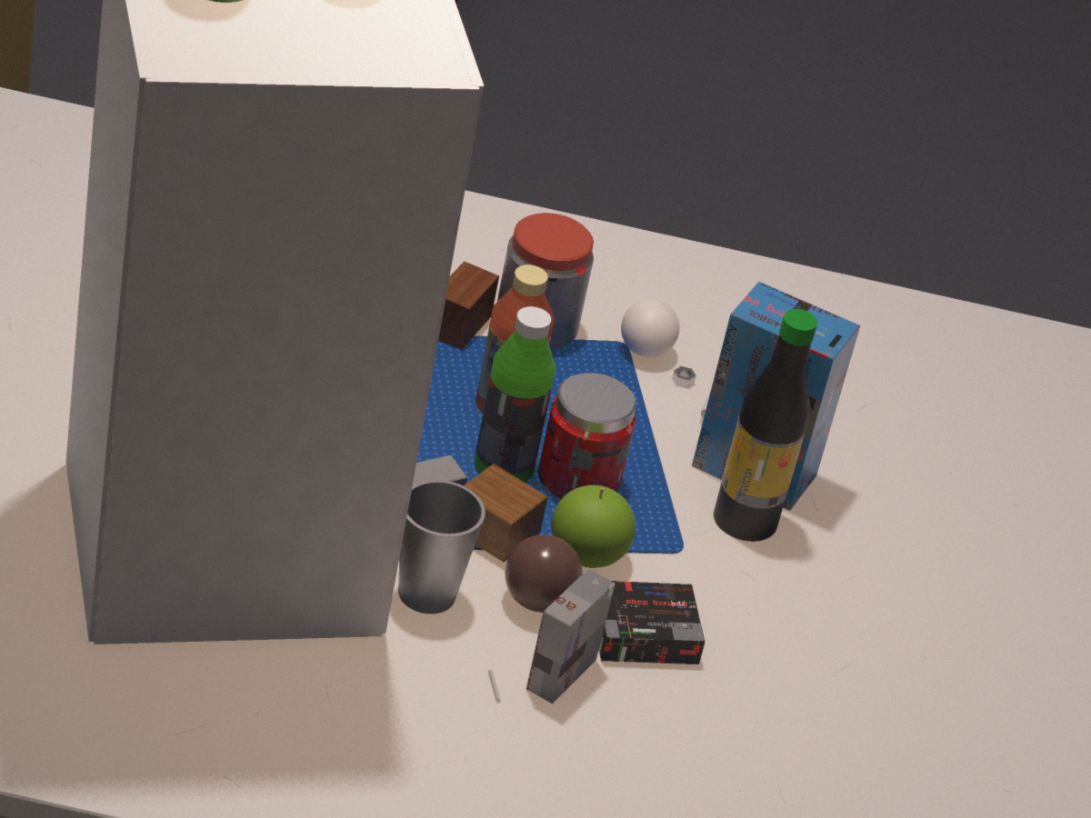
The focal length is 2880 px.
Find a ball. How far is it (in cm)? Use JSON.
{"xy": [541, 571], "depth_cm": 244.4}
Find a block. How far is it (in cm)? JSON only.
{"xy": [506, 511], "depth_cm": 250.8}
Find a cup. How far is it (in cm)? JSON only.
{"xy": [437, 543], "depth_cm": 240.0}
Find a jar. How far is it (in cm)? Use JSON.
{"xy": [587, 434], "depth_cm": 255.0}
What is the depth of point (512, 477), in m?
2.545
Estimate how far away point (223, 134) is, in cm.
206.8
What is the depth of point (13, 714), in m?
2.292
